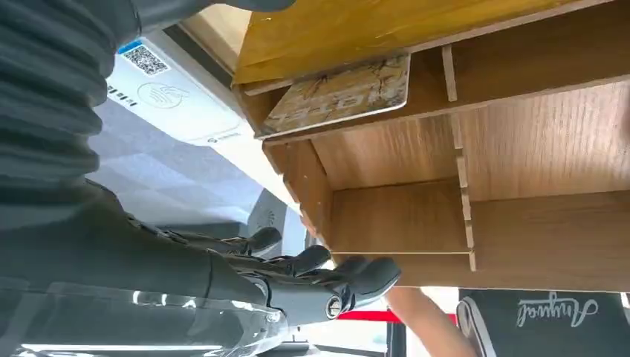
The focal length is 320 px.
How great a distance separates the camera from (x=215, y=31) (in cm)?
20.2

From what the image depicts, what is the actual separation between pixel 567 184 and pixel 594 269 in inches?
2.03

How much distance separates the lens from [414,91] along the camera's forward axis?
0.482 ft

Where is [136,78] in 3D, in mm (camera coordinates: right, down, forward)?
(-119, -68, 212)

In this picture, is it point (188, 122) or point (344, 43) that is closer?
point (344, 43)

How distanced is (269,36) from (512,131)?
0.15m

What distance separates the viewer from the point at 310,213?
21.6 centimetres

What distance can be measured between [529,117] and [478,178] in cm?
5.1

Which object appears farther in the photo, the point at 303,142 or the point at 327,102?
the point at 303,142

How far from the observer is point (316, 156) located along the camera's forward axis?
0.776 feet

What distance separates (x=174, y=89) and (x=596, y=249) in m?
0.28

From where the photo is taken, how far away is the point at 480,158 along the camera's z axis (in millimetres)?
202

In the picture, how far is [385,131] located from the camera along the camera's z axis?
205 millimetres

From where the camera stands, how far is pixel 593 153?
18.2 centimetres

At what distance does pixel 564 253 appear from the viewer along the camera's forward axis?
7.55 inches

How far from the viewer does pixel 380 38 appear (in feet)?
0.42

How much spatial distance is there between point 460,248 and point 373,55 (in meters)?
0.13

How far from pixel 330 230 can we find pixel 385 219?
42 millimetres

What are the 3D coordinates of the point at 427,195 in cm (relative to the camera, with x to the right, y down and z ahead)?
(7.7, 1.0, 22.1)

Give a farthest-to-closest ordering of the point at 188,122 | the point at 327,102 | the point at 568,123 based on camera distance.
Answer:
the point at 188,122 → the point at 568,123 → the point at 327,102

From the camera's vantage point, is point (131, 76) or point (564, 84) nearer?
point (564, 84)

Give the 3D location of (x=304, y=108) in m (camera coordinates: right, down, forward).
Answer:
(-0.004, -0.026, 0.116)

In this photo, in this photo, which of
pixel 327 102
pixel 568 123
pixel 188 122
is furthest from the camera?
pixel 188 122
